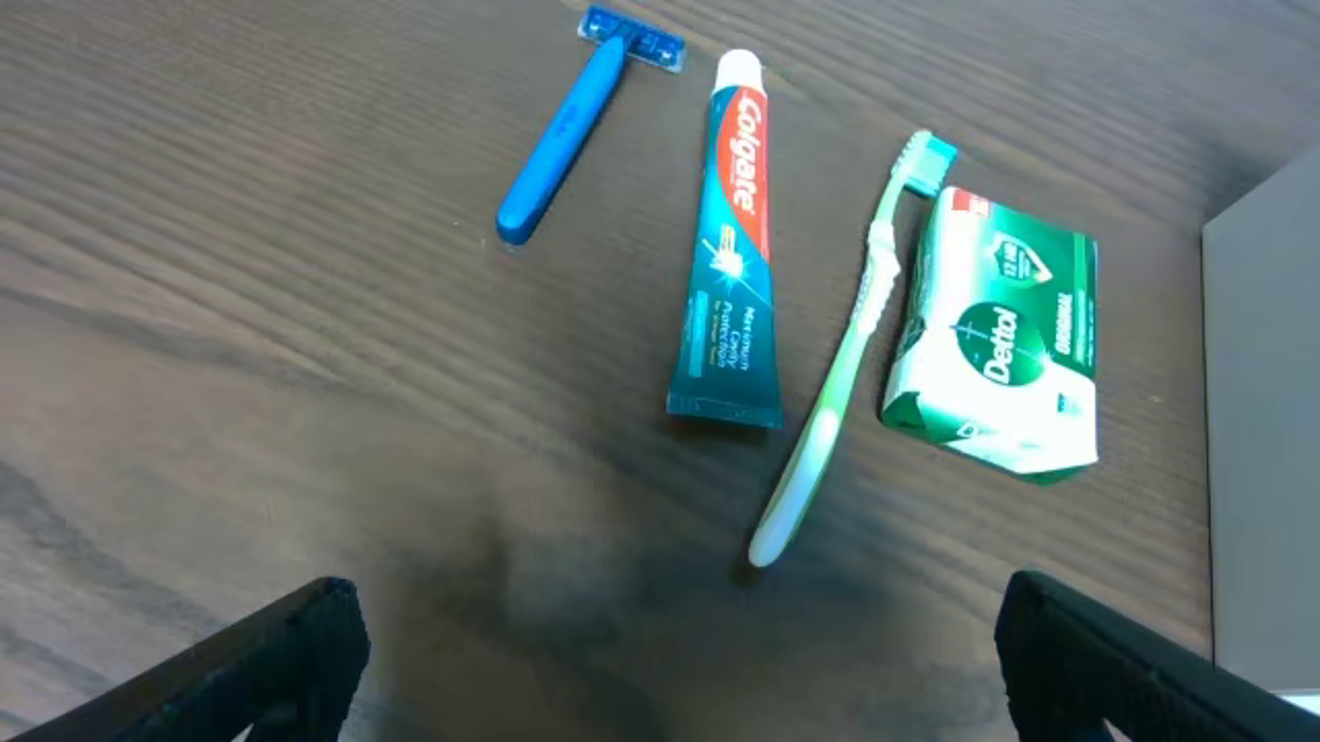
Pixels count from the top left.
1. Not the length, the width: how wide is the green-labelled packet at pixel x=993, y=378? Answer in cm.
5.4 cm
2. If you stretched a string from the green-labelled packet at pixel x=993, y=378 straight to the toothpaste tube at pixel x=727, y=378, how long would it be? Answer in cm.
7.4 cm
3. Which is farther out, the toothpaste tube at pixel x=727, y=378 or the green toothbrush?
The green toothbrush
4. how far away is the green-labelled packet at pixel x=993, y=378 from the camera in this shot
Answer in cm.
18.7 cm
